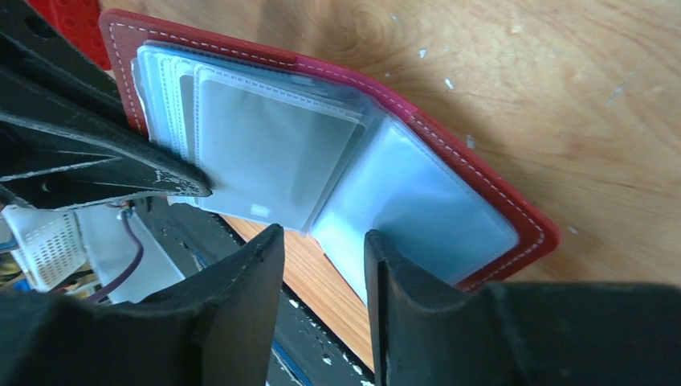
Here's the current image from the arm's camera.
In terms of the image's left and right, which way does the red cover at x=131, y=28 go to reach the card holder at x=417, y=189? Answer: right
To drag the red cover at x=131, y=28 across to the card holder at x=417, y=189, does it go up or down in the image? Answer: down
